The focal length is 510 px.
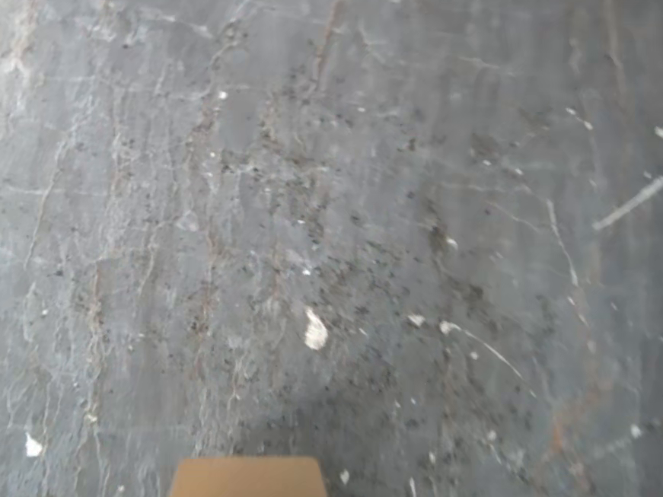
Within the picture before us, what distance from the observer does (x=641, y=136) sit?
241 millimetres

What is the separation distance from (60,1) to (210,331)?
0.107 m

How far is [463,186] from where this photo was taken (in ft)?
0.663

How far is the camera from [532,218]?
8.42 inches

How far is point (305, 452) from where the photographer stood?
0.168 m

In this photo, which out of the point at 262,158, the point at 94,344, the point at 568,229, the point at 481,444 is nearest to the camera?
the point at 94,344

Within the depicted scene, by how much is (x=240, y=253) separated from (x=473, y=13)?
5.16 inches

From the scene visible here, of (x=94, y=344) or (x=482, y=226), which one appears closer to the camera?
(x=94, y=344)

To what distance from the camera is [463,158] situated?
0.667ft

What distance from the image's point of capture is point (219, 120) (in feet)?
0.542

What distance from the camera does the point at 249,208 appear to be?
0.548ft

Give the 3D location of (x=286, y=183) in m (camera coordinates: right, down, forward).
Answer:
(-0.017, -0.021, 0.173)

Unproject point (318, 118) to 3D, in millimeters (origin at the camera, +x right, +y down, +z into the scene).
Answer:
(-6, -43, 180)

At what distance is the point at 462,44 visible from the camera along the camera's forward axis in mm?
208

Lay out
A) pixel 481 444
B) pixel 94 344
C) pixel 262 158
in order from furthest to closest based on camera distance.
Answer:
pixel 481 444 > pixel 262 158 > pixel 94 344

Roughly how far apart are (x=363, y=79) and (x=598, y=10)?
0.120 metres

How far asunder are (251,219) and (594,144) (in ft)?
0.497

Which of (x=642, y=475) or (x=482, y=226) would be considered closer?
(x=482, y=226)

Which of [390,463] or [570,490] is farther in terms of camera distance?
[570,490]

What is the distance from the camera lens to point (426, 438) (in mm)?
187

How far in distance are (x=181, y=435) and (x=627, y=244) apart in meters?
0.193

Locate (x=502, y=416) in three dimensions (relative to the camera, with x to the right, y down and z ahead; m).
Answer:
(0.060, 0.058, 0.200)

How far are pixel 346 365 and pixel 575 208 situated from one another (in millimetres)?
116
